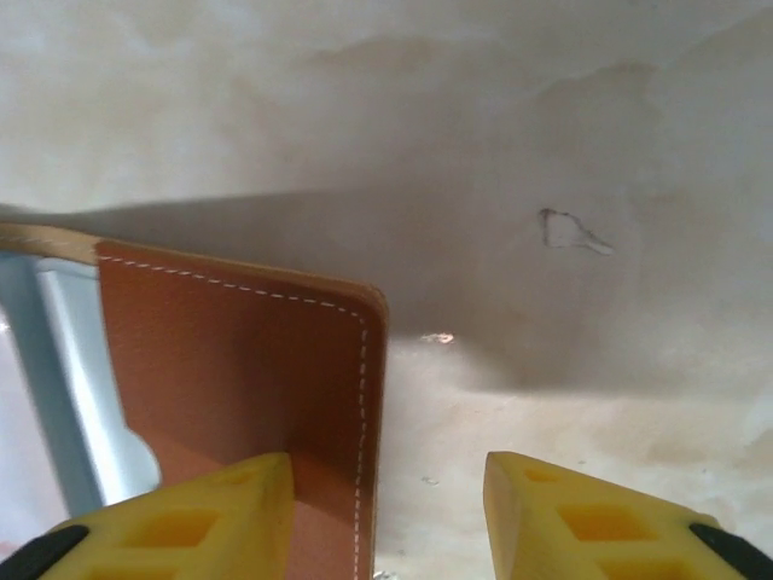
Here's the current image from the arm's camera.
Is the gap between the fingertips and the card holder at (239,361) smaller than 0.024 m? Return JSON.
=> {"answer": false}
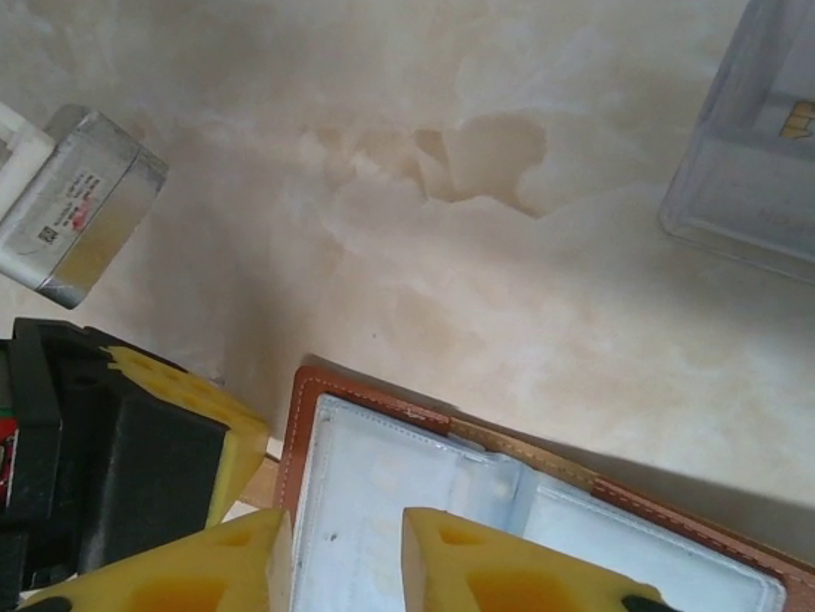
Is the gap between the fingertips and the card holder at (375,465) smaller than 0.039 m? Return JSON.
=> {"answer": false}
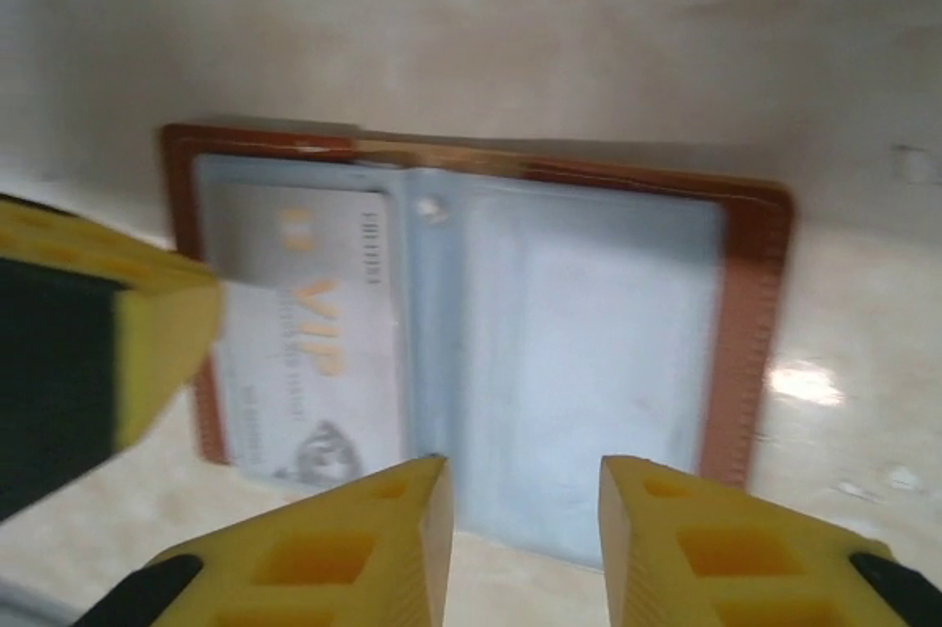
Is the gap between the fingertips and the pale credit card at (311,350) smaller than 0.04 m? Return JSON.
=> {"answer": false}
